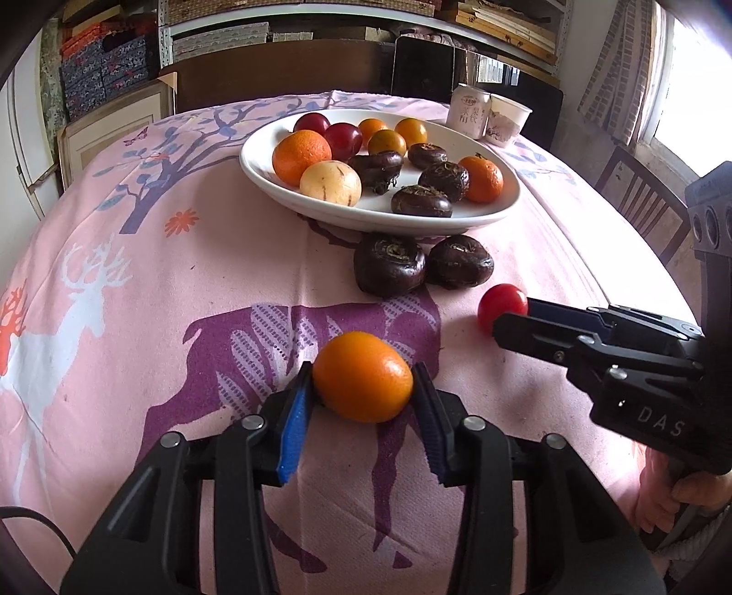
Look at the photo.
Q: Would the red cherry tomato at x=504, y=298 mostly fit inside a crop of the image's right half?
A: Yes.
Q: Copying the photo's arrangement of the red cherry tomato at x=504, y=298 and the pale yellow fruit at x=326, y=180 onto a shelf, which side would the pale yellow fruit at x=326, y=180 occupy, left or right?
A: Left.
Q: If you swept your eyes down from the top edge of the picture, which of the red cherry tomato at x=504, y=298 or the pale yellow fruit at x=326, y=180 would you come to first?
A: The pale yellow fruit.
